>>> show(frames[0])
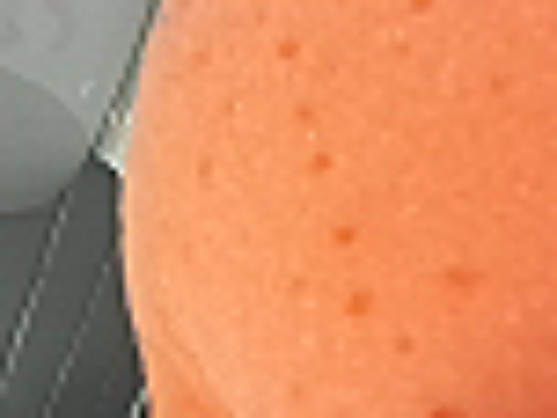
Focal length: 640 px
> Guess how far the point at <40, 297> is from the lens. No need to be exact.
about 695 mm
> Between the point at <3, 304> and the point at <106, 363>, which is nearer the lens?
the point at <3, 304>
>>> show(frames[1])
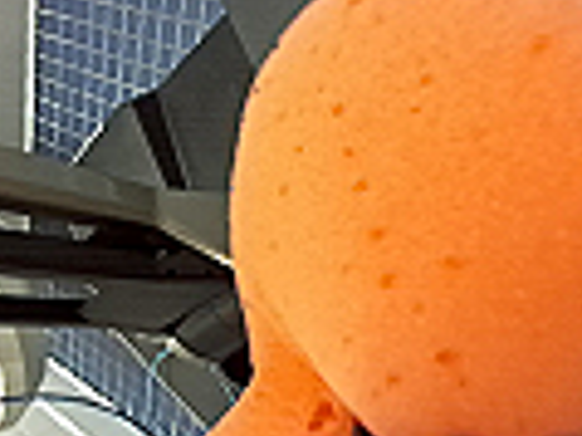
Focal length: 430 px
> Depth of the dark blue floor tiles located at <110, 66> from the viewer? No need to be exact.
about 988 mm
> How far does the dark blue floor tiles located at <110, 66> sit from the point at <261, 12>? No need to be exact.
about 660 mm
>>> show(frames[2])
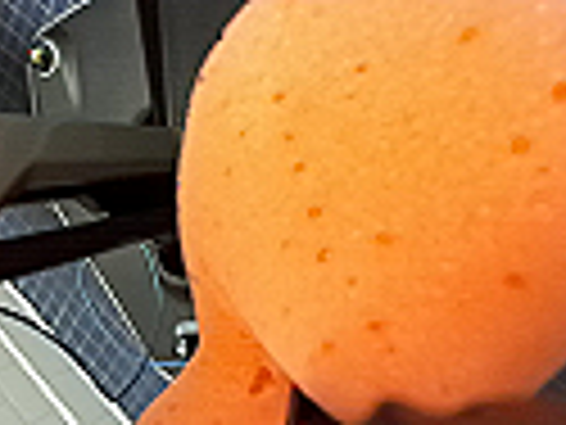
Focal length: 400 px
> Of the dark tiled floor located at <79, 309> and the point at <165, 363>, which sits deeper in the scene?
the dark tiled floor located at <79, 309>
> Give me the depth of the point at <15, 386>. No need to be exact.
about 992 mm
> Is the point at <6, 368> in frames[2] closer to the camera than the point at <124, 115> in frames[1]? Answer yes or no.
no
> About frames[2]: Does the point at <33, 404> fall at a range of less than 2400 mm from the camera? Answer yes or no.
yes
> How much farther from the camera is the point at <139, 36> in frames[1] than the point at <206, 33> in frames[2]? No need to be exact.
404 mm
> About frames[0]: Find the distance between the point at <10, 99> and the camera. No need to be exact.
about 320 mm
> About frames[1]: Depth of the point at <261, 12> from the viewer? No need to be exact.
about 455 mm
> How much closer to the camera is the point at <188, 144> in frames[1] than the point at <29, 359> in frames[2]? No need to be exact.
445 mm
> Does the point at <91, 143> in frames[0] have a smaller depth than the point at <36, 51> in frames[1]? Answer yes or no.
yes
